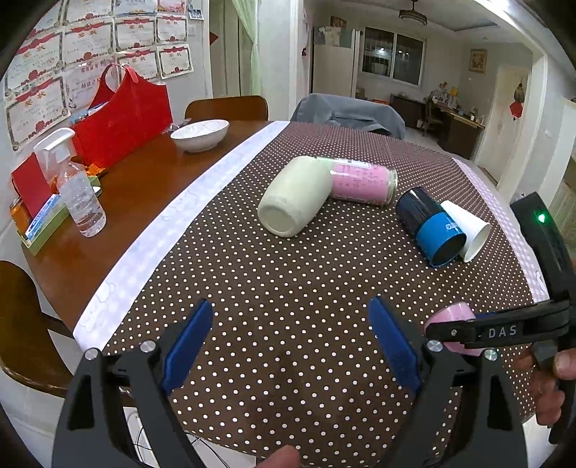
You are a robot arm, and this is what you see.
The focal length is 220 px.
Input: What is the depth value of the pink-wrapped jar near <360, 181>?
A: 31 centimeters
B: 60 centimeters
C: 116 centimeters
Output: A: 31 centimeters
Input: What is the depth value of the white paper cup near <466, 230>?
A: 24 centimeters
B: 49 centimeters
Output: A: 24 centimeters
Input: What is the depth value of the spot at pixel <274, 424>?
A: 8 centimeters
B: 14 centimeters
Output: B: 14 centimeters
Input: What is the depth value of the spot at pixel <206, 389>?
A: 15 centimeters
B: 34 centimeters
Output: A: 15 centimeters
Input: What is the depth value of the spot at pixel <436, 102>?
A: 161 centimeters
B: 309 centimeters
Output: B: 309 centimeters
